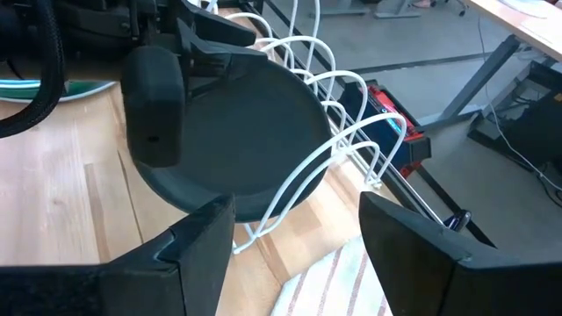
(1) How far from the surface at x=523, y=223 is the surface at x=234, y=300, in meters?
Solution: 1.936
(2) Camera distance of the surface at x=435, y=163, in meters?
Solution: 1.772
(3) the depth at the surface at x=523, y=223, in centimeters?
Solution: 160.1
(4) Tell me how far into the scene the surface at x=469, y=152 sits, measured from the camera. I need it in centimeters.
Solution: 191.1
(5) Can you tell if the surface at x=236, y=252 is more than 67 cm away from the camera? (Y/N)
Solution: N.
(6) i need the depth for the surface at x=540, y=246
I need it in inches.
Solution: 60.0
